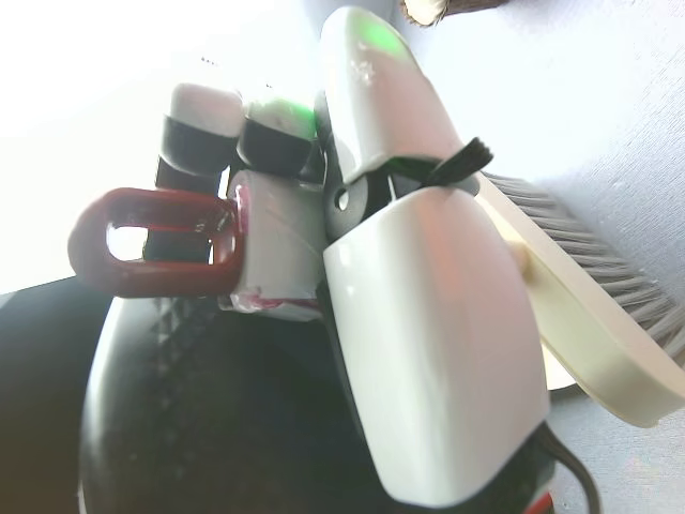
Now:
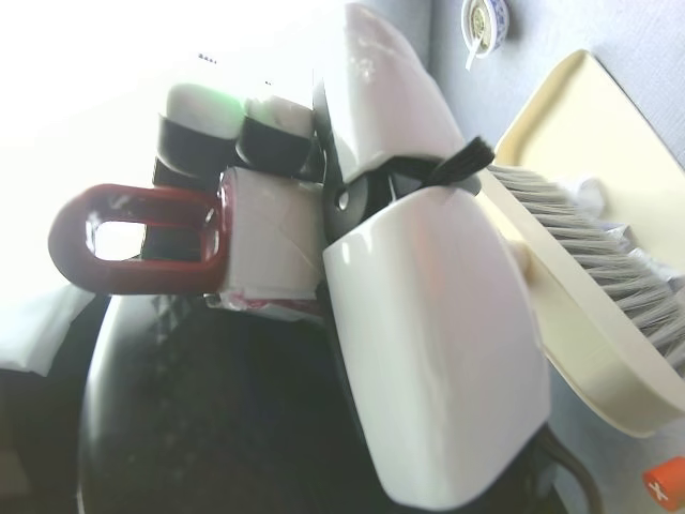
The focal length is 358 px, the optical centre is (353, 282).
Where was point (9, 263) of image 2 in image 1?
out of view
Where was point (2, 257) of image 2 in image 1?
out of view
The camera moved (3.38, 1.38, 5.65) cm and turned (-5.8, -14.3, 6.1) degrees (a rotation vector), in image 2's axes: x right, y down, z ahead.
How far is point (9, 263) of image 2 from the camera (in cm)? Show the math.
In image 1: out of view, so can't triangulate
Depth by eye ≈ 43.9 cm
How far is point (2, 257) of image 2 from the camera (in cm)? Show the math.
In image 1: out of view, so can't triangulate
Depth by eye ≈ 43.5 cm
